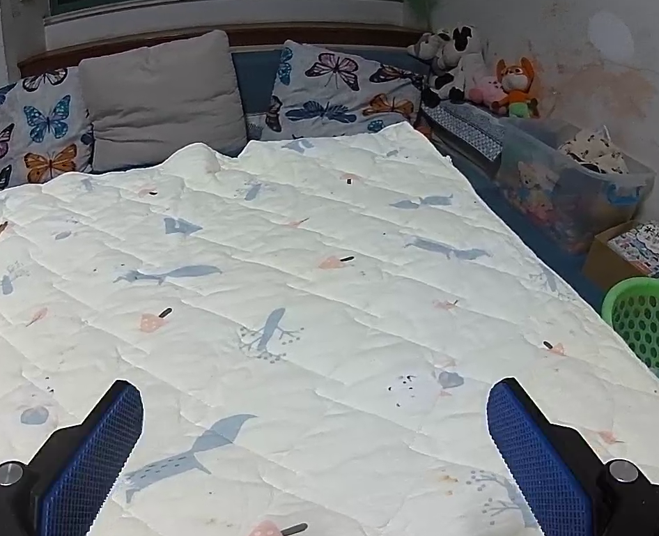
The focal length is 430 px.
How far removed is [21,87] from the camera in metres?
1.220

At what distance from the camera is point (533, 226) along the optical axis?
3.641 ft

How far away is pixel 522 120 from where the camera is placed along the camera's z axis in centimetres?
119.2

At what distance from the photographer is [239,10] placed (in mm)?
1970

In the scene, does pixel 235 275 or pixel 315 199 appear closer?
pixel 235 275

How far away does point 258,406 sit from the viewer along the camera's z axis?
0.907 ft

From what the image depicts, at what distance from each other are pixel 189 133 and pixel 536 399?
57.37 inches

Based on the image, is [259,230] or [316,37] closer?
[259,230]

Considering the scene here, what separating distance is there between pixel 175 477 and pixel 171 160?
49.8cm

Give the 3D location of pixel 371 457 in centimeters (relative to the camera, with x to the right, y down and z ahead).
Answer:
(2.7, 11.7, 24.7)

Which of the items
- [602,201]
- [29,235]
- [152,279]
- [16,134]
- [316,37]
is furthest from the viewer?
[316,37]

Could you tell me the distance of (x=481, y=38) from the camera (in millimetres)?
1491

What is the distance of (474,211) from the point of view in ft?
1.695

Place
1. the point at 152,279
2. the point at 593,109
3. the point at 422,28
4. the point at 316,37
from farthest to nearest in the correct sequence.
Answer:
1. the point at 422,28
2. the point at 316,37
3. the point at 593,109
4. the point at 152,279

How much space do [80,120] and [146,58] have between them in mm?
344

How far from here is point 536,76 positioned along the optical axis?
1327mm

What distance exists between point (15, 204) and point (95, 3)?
6.793 ft

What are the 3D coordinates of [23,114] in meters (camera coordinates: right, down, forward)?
(-1.151, -0.579, 1.245)

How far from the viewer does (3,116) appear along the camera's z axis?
1.220 meters

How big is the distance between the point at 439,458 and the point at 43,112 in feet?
5.546

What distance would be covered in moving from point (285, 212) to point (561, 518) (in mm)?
455

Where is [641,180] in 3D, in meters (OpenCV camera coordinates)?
(0.833, -0.229, 0.908)

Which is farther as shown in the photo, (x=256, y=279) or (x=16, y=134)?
(x=16, y=134)
